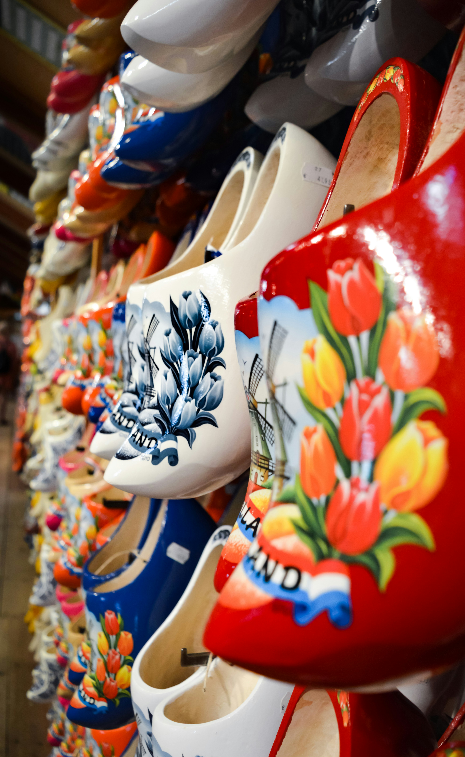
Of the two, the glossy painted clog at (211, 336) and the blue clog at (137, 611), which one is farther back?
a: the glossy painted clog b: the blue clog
b: the blue clog

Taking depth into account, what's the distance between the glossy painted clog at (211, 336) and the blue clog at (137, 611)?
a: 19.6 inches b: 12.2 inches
b: 12.2 inches

